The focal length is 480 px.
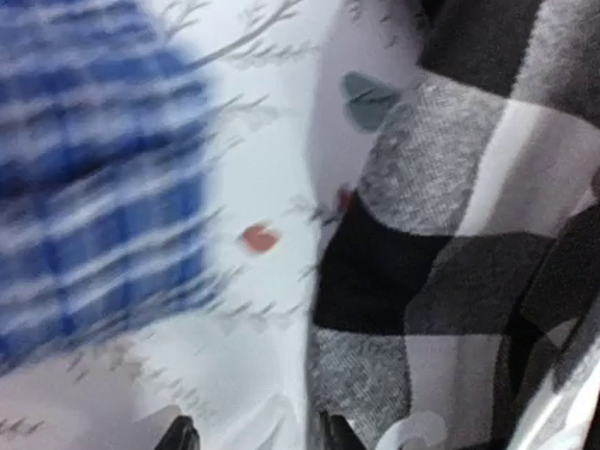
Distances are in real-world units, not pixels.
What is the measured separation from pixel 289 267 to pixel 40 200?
2.38 inches

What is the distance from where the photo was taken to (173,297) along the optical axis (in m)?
0.10

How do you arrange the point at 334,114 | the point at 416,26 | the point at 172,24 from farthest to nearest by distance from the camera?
the point at 416,26
the point at 334,114
the point at 172,24

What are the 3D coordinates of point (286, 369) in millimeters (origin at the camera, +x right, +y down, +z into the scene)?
(-3, 36, 115)

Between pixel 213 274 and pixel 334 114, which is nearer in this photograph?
pixel 213 274

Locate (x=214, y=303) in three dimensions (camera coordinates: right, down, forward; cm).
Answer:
(-1.9, 1.8, 10.7)

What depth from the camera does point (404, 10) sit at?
149 millimetres

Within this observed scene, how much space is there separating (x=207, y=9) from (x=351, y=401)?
106 mm

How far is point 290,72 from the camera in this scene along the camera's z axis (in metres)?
0.12

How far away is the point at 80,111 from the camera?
0.311 feet

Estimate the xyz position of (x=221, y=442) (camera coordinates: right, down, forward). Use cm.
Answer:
(-1.8, 5.2, 10.5)

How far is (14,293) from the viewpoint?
8.5cm

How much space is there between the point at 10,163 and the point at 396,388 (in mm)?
105

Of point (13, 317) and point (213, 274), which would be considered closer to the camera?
point (13, 317)

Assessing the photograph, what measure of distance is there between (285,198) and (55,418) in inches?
2.93

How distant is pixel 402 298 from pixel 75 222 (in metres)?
0.08

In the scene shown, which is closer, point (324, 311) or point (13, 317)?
point (13, 317)

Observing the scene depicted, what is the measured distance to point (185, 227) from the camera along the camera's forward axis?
0.10m

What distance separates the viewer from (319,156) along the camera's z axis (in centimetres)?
12.5

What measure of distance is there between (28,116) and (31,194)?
17 millimetres

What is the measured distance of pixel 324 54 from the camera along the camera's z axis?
0.425 ft

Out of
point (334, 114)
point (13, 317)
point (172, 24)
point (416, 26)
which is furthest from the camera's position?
point (416, 26)

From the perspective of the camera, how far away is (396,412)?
0.12 m
